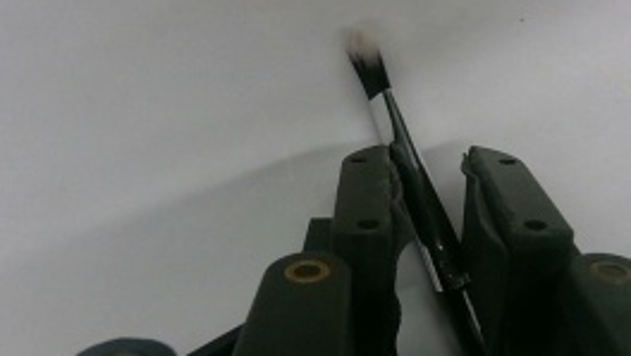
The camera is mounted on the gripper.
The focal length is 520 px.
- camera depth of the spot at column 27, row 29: 11.6 centimetres
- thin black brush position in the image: column 429, row 235
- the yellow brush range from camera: not in frame
